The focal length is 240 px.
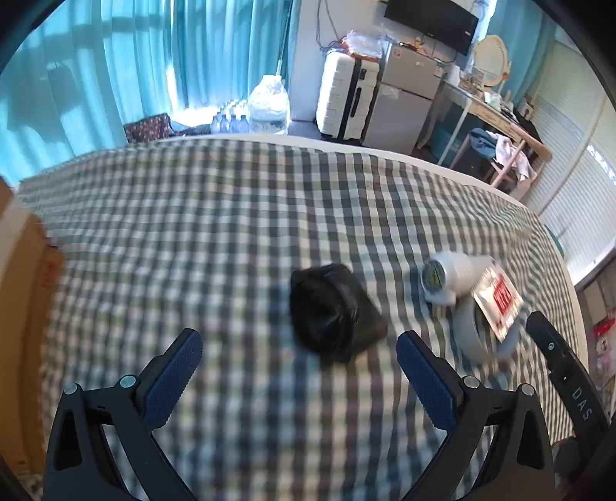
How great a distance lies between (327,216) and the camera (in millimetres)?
227

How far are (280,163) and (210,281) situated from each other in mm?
143

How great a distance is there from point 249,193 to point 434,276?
192 mm

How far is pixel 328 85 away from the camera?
3.712 feet

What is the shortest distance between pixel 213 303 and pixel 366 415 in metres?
0.143

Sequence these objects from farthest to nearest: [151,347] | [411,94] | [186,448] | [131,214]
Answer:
[411,94], [131,214], [151,347], [186,448]

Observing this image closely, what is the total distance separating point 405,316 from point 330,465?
13.5 cm

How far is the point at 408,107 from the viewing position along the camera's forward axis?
115.1 cm

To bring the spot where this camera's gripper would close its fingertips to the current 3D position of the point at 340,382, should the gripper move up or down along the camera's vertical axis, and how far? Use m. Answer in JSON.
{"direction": "down", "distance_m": 0.050}

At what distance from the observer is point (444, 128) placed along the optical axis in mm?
1352

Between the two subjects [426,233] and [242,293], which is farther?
[426,233]

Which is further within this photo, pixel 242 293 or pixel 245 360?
pixel 242 293

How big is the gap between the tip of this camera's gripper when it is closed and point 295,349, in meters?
0.043

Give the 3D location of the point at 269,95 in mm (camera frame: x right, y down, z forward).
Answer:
(-160, -907, 1039)

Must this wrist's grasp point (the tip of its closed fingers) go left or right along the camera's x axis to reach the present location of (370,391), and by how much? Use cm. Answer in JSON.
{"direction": "right", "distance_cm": 5.3}

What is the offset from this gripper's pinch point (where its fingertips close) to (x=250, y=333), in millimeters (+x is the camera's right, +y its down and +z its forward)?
(-35, 16, 36)

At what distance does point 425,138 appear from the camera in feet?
5.139

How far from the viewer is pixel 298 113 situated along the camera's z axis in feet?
5.090

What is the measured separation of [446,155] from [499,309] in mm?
1722

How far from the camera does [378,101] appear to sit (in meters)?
1.136

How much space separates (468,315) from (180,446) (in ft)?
0.851

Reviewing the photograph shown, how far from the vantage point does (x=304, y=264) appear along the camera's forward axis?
0.654ft

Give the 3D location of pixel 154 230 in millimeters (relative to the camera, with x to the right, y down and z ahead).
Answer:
(-141, -32, 199)

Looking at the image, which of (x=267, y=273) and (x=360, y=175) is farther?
(x=360, y=175)

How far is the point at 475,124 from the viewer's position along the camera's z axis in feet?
3.537

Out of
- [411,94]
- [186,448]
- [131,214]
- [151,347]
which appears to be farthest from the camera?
[411,94]

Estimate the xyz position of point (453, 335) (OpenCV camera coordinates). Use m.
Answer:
(0.146, 0.067, 0.182)
